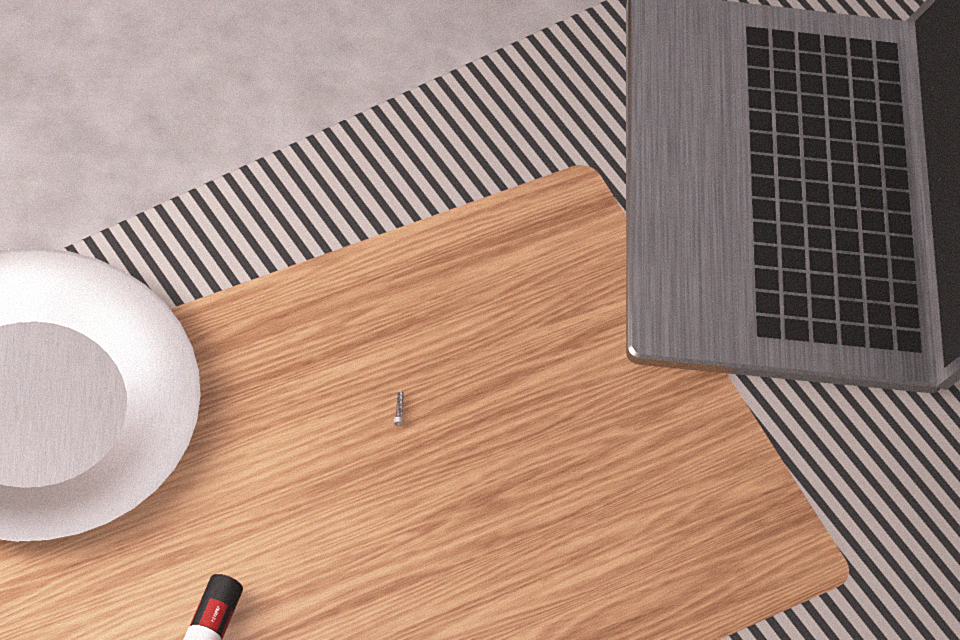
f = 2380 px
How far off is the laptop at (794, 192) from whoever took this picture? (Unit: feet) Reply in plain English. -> It's 5.3 feet away.
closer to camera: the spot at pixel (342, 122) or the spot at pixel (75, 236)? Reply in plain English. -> Going with the spot at pixel (342, 122).
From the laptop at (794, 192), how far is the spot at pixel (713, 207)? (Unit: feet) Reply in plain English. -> Best guess: 0.2 feet.
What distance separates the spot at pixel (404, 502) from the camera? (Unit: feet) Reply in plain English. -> About 4.8 feet.
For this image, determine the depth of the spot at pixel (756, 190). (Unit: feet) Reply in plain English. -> 5.3 feet.
